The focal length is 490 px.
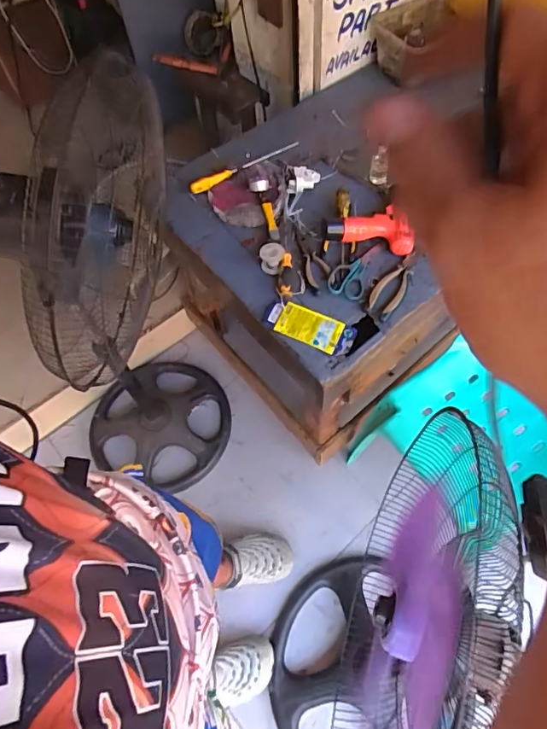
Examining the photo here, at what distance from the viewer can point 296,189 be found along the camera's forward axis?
109.7cm

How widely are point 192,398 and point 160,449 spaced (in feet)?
0.614

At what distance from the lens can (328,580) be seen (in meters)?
1.341

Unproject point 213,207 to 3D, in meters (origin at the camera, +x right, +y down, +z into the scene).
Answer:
(-0.123, -0.370, 1.094)

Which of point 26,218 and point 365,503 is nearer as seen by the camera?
point 26,218

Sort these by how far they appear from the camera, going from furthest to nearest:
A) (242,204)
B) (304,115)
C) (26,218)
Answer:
(304,115), (242,204), (26,218)

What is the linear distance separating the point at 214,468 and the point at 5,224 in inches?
37.45

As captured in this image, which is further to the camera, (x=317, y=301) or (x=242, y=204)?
(x=242, y=204)

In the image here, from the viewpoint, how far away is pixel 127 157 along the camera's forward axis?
2009 millimetres

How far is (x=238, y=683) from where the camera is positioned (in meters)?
1.221

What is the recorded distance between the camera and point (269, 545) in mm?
1336

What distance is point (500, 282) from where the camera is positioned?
0.115 m

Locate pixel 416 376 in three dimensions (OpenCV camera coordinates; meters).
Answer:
(0.353, 0.016, 1.147)

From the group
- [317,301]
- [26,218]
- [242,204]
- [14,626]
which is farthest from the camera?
[242,204]

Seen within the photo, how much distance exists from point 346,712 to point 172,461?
763mm

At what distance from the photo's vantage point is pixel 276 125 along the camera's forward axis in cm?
120.9

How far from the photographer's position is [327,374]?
90.8cm

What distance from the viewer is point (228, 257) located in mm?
1048

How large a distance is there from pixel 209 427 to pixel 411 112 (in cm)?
144.3

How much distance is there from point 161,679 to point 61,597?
0.109 meters

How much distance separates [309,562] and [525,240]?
1399mm

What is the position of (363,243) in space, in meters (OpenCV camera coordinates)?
(0.202, -0.270, 1.014)

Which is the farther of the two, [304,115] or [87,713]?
[304,115]
